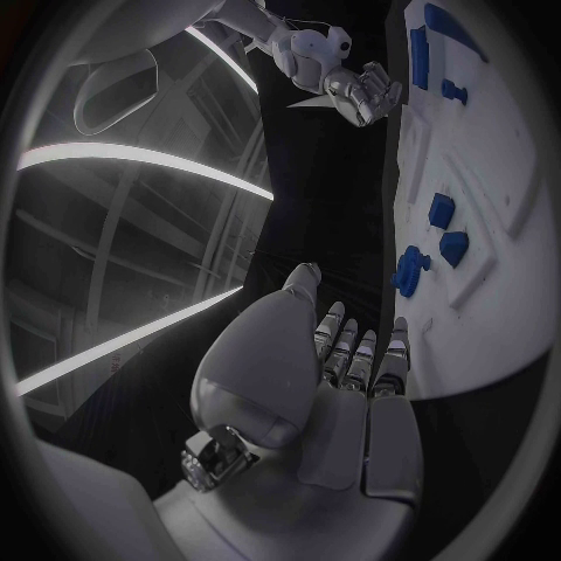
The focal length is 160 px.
Checking pixel 410,284 against pixel 426,302, the farther from the camera turns out to be pixel 410,284.
The distance of pixel 426,302 from pixel 145,230 is about 2.17 metres.
The real-world distance between pixel 417,272 and pixel 424,282 is approximately 0.02 metres.
Pixel 417,289 and pixel 410,284 sit about 0.01 metres from each other.
Seen from the camera, pixel 424,282 lies at a depth of 0.13 metres.
